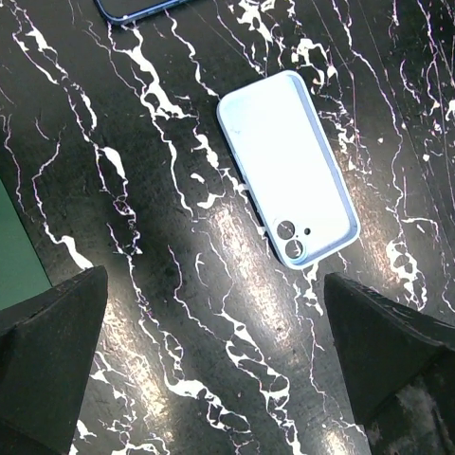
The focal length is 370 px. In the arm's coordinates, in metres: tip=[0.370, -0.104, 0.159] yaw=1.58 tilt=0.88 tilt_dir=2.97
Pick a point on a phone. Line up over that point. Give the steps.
Phone: at (268, 118)
Spot straight below the gripper: (181, 254)
Offset right in the image ≈ 0.069 m
Offset up in the image ≈ 0.109 m
Image right, in the arm's axes = (cos(yaw), sin(yaw)) = (cos(1.58), sin(1.58)) = (-0.009, 1.000)
Image up, in the arm's axes = (-sin(yaw), cos(yaw)) = (-1.000, -0.009)
Move = offset right × image right + offset up × image up = 0.069 × (-0.009, 1.000) + 0.109 × (-1.000, -0.009) = (-0.110, 0.068) m
Goal = tip + move = (0.370, -0.104) + (-0.110, 0.068) = (0.260, -0.036) m
Distance to move = √((-0.110)² + 0.068²) = 0.129 m
Lined up already (within 0.02 m)? 0.129 ≥ 0.02, so no
